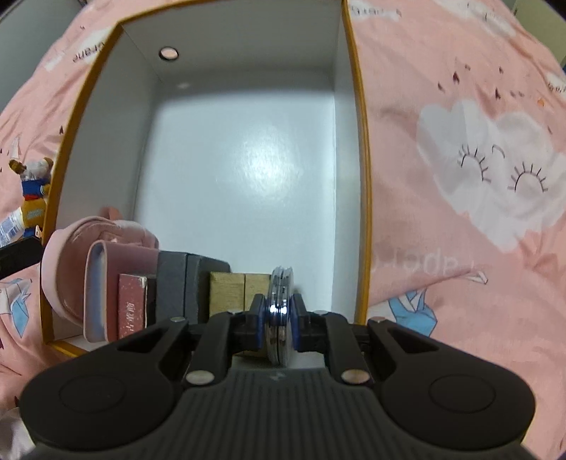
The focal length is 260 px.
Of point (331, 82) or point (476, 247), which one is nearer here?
point (476, 247)

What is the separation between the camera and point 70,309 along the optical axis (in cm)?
14.1

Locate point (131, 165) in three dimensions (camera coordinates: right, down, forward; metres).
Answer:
(-0.160, -0.080, 0.249)

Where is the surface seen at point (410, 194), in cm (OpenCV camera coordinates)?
(11.0, -3.7, 20.1)

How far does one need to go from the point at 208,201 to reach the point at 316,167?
4.20 inches

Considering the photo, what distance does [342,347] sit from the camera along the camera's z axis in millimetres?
72

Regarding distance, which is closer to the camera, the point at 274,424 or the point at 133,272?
the point at 274,424

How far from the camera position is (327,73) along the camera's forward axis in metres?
0.252

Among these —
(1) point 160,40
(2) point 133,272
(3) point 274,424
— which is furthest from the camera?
(1) point 160,40

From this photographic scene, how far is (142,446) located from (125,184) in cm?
26.7

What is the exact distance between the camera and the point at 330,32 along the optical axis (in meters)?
0.197

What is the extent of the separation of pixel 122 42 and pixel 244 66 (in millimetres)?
145

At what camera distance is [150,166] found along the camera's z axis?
0.265 m

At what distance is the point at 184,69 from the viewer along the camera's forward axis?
25.5cm

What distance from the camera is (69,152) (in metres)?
0.162

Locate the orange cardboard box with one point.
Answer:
(364, 198)

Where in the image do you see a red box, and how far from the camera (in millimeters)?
[131,305], 153 millimeters

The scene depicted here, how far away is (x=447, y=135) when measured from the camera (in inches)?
9.01

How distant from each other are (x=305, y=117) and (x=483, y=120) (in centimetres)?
22.9
